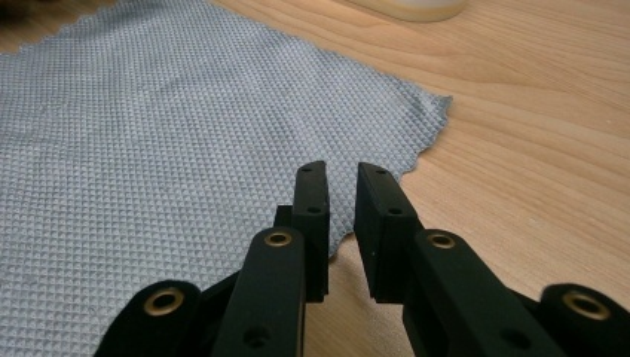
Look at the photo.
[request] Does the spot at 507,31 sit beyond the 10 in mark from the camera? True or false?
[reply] false
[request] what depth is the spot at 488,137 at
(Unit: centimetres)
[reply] 15.4 cm, roughly.
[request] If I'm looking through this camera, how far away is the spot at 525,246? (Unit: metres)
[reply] Maybe 0.125 m.
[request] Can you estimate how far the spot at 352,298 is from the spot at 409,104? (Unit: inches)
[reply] Roughly 4.0 in in a straight line.
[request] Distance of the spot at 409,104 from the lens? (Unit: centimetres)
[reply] Approximately 16.6 cm.
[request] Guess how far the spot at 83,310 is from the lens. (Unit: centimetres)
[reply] Close to 11.9 cm.
